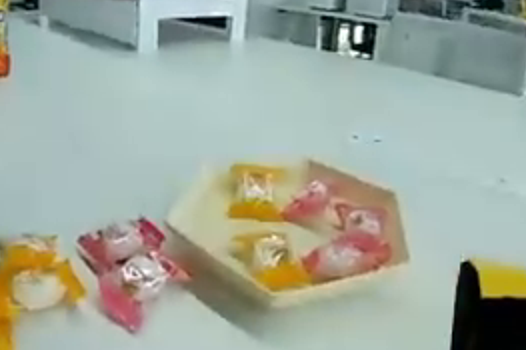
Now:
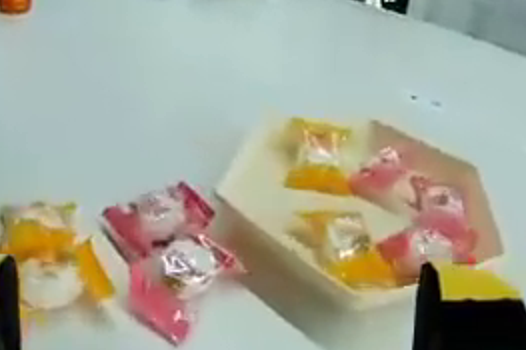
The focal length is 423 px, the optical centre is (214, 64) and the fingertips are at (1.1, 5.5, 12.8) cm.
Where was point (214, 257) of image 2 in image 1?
[162, 267]
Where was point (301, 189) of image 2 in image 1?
[238, 217]
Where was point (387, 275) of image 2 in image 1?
[305, 280]
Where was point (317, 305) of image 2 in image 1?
[244, 303]
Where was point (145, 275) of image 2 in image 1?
[109, 283]
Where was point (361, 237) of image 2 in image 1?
[280, 251]
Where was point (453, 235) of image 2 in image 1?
[366, 248]
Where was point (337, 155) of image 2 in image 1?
[270, 190]
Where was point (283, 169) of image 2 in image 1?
[226, 202]
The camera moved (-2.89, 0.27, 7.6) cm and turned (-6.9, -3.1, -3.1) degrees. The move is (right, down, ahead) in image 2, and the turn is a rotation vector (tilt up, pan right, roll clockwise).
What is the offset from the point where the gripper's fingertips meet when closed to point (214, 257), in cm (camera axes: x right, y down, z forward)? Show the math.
Match in image 1: (162, 267)
Lens distortion: too large to triangulate
Estimated depth ≈ 21.6 cm
Right of the camera ≈ 0.0 cm
Down from the camera ≈ 10.7 cm
From the fingertips = (right, down, depth) - fingertips = (0.0, 10.7, 21.6) - (1.1, 5.5, 12.8) = (-1.1, 5.2, 8.8) cm
Between the fingers? no
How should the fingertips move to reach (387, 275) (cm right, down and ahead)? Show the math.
Match in image 1: (305, 280)
Lens distortion: too large to triangulate
Estimated depth ≈ 20.9 cm
Right of the camera ≈ 10.1 cm
Down from the camera ≈ 12.3 cm
From the fingertips = (right, down, depth) - fingertips = (10.1, 12.3, 20.9) - (1.1, 5.5, 12.8) = (9.0, 6.8, 8.1) cm
Between the fingers? no
